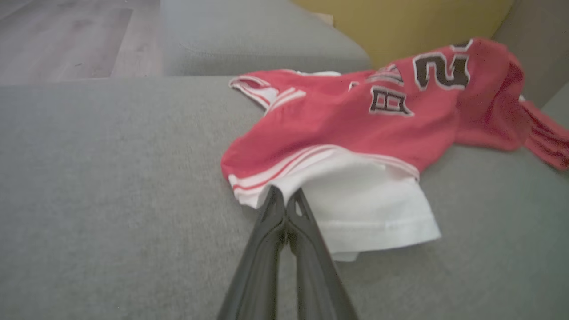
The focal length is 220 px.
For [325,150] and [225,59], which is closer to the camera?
[325,150]

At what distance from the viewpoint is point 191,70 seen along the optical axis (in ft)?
1.49

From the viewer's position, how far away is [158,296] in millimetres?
107

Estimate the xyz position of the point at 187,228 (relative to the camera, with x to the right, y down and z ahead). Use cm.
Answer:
(-5.9, 3.6, 13.2)

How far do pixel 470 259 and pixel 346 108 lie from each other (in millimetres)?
148

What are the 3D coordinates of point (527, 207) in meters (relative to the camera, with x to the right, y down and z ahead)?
(0.242, 0.038, 0.204)

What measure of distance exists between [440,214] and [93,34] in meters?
1.82

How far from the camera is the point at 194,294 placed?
11.0 centimetres

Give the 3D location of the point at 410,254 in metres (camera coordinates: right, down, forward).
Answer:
(0.086, 0.058, 0.146)

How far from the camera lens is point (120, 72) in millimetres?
961

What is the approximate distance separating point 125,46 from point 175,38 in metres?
1.00

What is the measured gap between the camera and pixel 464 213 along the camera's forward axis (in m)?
0.18

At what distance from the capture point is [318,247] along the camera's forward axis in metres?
0.07

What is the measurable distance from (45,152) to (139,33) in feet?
5.30

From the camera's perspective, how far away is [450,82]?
0.786 ft

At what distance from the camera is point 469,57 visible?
0.24 metres

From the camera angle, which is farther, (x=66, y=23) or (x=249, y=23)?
(x=66, y=23)

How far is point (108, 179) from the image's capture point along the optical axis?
14.6 centimetres

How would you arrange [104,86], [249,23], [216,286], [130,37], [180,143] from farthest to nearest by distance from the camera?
[130,37] → [249,23] → [104,86] → [180,143] → [216,286]

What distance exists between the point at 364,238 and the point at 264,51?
49.0 cm

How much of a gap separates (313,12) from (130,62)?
2.984 ft

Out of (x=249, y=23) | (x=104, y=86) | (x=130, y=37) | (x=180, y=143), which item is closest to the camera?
(x=180, y=143)

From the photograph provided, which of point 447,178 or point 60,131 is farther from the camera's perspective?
point 447,178
